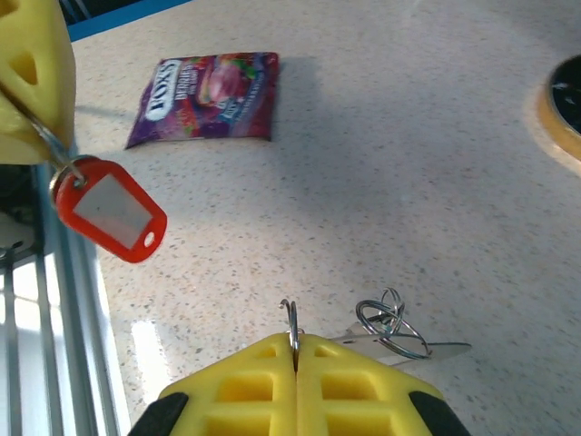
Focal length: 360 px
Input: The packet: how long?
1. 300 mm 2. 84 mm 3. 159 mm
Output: 3. 159 mm
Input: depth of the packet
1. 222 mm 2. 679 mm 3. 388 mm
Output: 3. 388 mm
